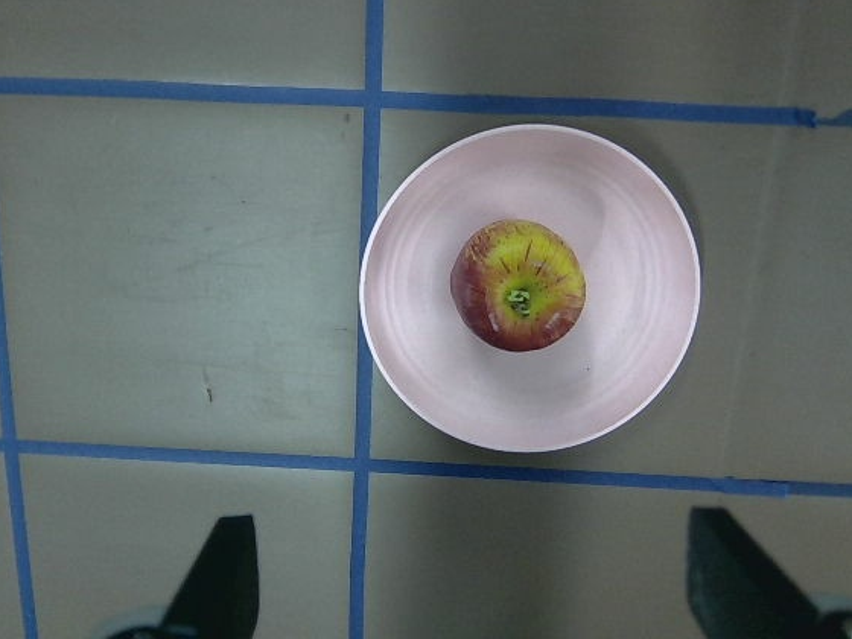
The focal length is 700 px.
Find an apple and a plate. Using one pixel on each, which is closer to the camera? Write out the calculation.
Apple: at (518, 274), depth ≈ 36.4 cm
Plate: at (557, 396), depth ≈ 44.7 cm
Comparison: 36.4 < 44.7
Closer to the camera: apple
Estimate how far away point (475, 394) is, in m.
0.45
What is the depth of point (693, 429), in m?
0.46
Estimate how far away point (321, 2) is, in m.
0.41
